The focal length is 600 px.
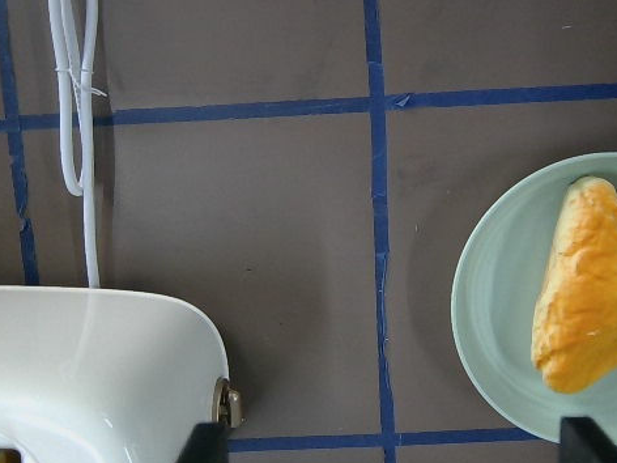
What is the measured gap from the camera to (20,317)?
0.371 meters

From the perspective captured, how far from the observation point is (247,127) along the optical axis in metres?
0.405

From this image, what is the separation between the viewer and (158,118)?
1.340ft

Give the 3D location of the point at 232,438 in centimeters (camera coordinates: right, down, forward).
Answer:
(-5.5, 14.9, 44.5)

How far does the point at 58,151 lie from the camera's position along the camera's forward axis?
421 millimetres

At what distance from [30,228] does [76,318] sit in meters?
0.098

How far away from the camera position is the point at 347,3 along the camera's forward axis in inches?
15.16

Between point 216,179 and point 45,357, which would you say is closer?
point 45,357

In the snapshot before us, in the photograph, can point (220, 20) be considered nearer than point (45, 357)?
No

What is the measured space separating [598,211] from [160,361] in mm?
271

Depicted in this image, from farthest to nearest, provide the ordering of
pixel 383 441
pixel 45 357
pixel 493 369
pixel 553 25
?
pixel 383 441 → pixel 493 369 → pixel 553 25 → pixel 45 357

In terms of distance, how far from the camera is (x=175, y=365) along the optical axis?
0.348 meters

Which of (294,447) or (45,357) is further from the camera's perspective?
(294,447)

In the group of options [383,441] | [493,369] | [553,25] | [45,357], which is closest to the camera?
[45,357]

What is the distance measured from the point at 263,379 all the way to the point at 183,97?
0.203m

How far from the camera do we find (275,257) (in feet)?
1.376

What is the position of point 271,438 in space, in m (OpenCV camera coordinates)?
(-0.027, 0.149, 0.443)

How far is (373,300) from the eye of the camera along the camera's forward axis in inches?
16.50

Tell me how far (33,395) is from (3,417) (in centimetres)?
1.4

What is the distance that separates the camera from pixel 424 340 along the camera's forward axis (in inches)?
16.58

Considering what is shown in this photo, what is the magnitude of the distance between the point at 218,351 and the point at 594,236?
0.822 ft

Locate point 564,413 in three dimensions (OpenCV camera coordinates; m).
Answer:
(0.176, 0.126, 0.409)

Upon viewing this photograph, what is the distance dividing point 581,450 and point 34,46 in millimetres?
405
